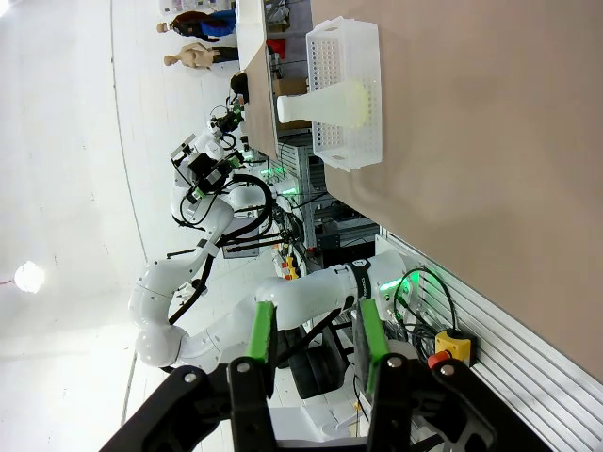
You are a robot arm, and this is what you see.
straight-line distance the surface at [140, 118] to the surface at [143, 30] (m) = 1.08
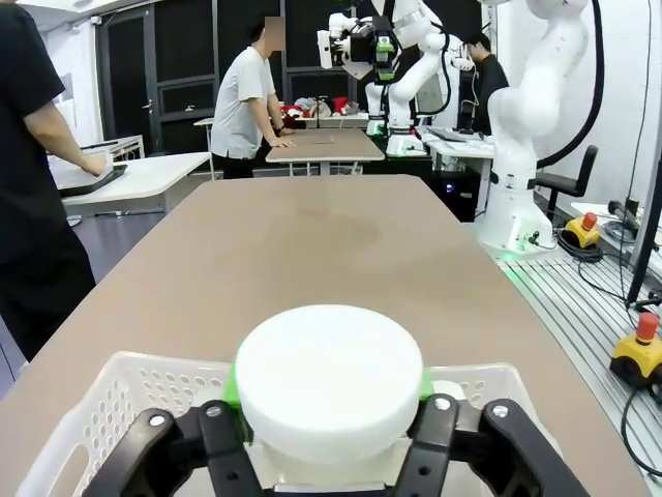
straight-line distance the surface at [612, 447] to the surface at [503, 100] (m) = 0.74
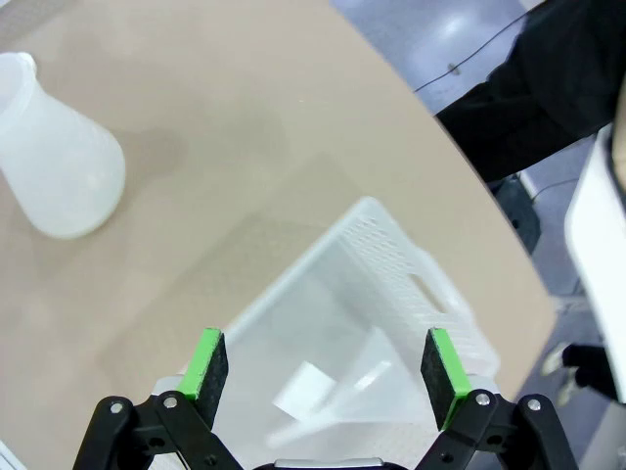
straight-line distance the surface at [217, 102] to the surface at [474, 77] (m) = 1.90
